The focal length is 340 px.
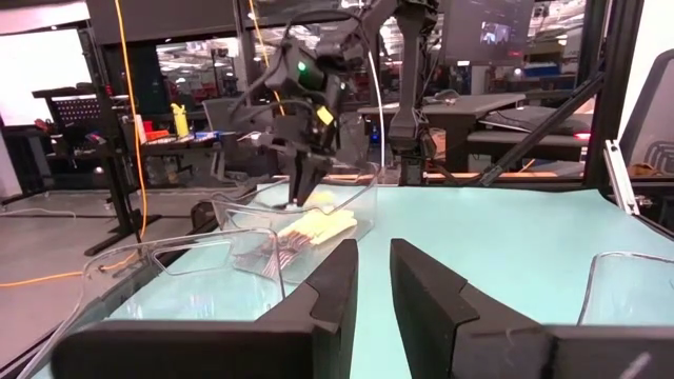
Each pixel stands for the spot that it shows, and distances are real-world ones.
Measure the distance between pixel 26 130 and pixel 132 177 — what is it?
1791 mm

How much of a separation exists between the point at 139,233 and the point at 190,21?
1.879 metres

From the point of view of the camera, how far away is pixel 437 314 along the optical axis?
0.066m

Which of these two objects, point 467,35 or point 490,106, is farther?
point 490,106

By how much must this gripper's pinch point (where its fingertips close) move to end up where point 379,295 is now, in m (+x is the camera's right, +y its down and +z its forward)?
(0.037, 0.102, 0.295)

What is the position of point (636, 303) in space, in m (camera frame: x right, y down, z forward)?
(0.316, 0.118, 0.360)

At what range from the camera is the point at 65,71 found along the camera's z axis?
3.047 metres

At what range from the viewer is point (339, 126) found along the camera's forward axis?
52.4cm

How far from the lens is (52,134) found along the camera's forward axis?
223.2 cm

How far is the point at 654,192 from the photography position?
0.659 meters

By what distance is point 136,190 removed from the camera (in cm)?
287.6

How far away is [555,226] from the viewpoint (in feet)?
1.791

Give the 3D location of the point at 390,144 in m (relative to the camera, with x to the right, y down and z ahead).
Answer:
(0.108, -0.105, 0.739)

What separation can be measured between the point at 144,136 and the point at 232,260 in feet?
7.163

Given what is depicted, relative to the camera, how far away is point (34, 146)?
3.694 meters

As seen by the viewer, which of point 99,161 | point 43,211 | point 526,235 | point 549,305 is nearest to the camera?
point 549,305

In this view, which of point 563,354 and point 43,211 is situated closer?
point 563,354

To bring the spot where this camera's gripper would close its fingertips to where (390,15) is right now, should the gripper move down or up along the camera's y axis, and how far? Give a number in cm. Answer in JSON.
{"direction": "up", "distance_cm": 32.3}

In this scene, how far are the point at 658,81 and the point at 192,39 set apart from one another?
328.9 centimetres

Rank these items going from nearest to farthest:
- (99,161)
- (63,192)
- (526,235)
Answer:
(526,235), (99,161), (63,192)

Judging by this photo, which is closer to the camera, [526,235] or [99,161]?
[526,235]

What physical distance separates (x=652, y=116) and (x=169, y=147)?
7.730 ft

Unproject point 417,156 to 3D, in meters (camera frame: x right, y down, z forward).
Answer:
(0.164, -0.078, 0.722)

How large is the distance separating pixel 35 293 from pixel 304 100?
2.492 meters

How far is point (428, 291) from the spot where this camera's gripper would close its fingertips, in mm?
40

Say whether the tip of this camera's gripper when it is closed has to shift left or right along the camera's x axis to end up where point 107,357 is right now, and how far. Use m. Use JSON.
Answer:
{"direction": "left", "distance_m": 0.035}

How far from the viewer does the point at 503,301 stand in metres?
0.377
